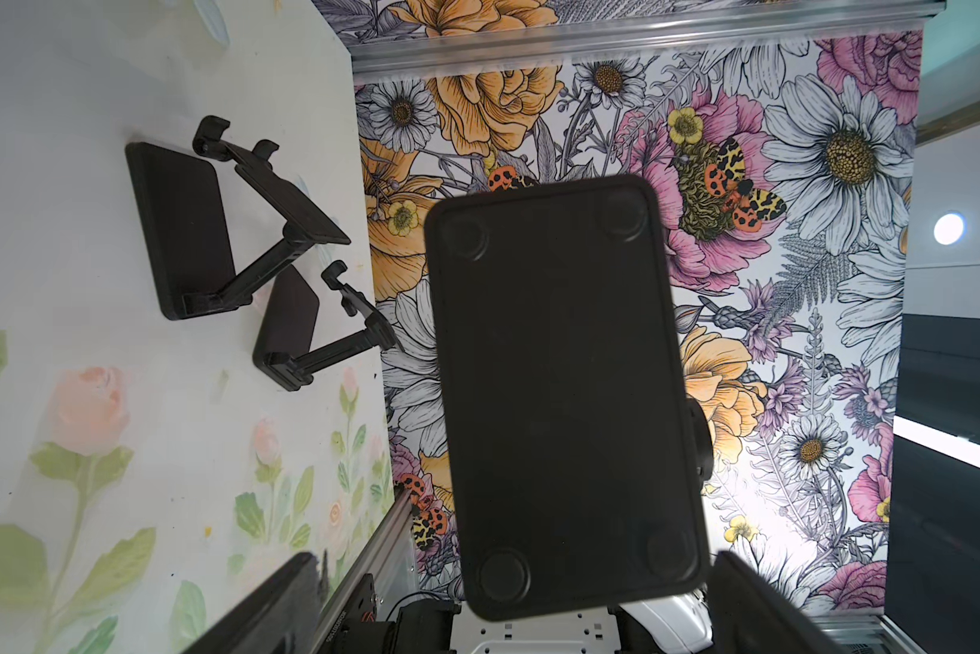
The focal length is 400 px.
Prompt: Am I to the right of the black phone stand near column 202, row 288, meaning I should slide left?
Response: yes

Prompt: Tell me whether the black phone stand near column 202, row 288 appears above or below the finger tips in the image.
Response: above

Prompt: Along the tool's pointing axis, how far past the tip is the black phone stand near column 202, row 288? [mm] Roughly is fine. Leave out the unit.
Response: 241

